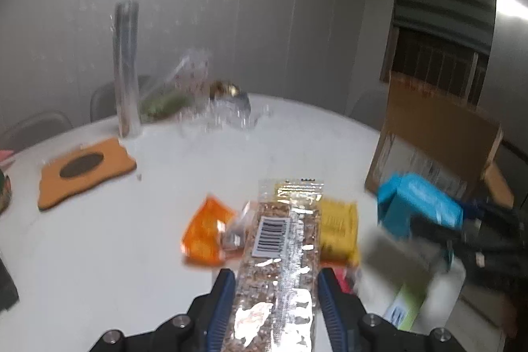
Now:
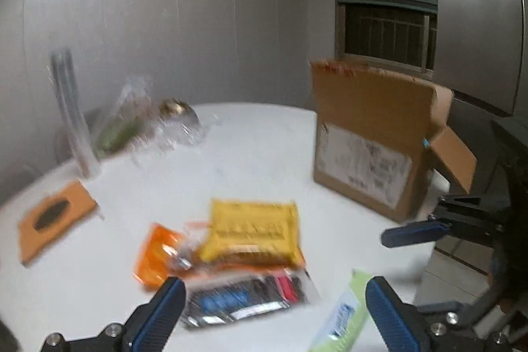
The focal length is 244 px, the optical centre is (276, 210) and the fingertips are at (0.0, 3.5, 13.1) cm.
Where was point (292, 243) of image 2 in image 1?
[352, 242]
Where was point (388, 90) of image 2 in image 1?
[457, 118]
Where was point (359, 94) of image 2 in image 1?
[431, 116]
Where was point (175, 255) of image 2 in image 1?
[226, 232]
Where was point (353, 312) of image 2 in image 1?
[402, 319]
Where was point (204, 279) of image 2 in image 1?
[256, 261]
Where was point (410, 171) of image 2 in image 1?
[462, 196]
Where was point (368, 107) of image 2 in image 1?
[437, 129]
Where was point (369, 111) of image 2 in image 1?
[437, 134]
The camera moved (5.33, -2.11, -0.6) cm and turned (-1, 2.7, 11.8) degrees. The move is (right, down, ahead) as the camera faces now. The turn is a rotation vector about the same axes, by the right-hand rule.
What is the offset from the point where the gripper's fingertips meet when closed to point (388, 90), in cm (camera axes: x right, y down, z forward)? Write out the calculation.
Match in image 1: (457, 118)
Lens distortion: too large to triangulate
Estimated depth: about 21.5 cm
Right of the camera: about 11.8 cm
Down from the camera: about -12.7 cm
From the fingertips = (right, down, depth) - fingertips = (11.8, -12.7, 21.5) - (0.0, 3.5, 13.1) = (11.8, -16.2, 8.4) cm
Would the fingertips close on that exact spot? no
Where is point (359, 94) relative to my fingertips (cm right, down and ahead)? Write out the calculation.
Match in image 1: (431, 116)
Lens distortion: too large to triangulate
Estimated depth: about 24.4 cm
Right of the camera: about 9.5 cm
Down from the camera: about -13.2 cm
From the fingertips = (right, down, depth) - fingertips = (9.5, -13.2, 24.4) - (0.0, 3.5, 13.1) = (9.5, -16.7, 11.3) cm
Would the fingertips close on that exact spot? no
